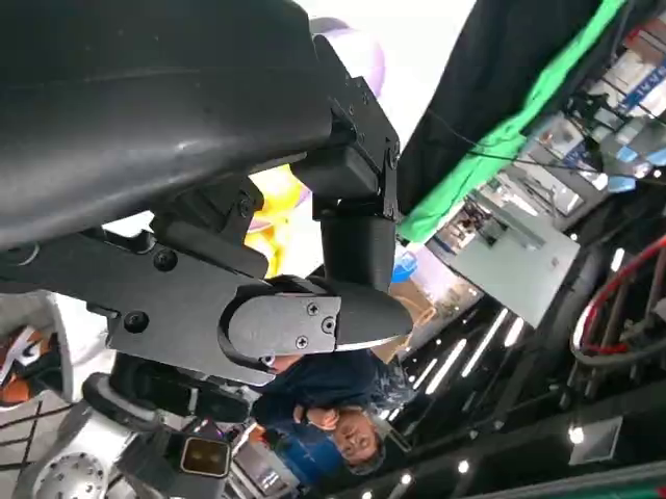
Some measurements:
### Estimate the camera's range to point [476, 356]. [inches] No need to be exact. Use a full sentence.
The camera is separated from point [476, 356] by 181 inches.

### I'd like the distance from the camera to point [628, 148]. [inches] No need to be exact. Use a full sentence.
Point [628, 148] lies at roughly 41 inches from the camera.

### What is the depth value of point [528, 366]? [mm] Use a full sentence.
Along the camera's viewing axis, point [528, 366] is 3920 millimeters out.

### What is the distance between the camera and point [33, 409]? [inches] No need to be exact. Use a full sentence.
The depth of point [33, 409] is 63 inches.

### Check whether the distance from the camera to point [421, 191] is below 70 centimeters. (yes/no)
No

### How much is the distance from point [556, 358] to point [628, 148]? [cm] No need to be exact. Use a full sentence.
The distance from point [556, 358] to point [628, 148] is 346 centimeters.

